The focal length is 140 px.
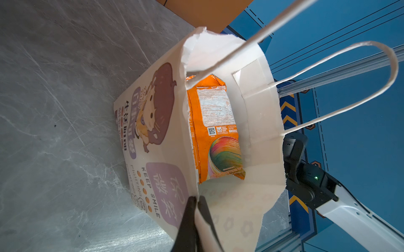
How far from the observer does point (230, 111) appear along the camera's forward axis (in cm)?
24.1

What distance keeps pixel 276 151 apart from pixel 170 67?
20.6 cm

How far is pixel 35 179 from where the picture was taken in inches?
8.97

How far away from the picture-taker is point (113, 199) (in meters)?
0.283

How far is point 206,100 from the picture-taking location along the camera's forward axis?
9.01 inches

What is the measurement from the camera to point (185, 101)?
96 millimetres

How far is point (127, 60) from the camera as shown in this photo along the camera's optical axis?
34.3 centimetres

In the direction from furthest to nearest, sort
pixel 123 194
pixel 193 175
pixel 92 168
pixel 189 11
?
1. pixel 189 11
2. pixel 123 194
3. pixel 92 168
4. pixel 193 175

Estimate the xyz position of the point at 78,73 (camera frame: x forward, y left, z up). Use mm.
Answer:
(282, 241, 96)

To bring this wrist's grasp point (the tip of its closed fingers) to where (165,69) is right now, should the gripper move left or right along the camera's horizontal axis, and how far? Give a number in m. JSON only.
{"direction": "left", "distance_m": 0.026}

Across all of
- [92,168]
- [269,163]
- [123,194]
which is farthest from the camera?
[123,194]

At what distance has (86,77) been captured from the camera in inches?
11.39

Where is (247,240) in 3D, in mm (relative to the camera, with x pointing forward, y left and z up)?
(151, -52, -116)

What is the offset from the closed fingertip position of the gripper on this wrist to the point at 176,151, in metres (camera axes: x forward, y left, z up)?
(0.012, 0.016, 0.032)

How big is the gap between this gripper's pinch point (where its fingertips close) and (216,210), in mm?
111

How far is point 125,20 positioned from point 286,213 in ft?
3.160

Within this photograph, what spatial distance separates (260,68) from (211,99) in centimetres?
8.9

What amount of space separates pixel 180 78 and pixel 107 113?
0.886 feet

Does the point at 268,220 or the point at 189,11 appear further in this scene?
the point at 268,220

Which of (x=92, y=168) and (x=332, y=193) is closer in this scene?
(x=92, y=168)

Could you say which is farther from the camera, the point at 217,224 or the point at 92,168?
the point at 92,168

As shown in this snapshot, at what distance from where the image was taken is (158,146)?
0.133m

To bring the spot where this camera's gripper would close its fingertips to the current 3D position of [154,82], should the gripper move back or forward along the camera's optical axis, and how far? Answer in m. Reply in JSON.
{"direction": "forward", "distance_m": 0.041}

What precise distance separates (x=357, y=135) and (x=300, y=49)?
0.444 meters

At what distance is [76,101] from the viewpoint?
273 mm

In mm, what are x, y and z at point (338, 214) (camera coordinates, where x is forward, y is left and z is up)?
(296, -294, -179)

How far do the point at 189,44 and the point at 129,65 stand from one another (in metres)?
0.293
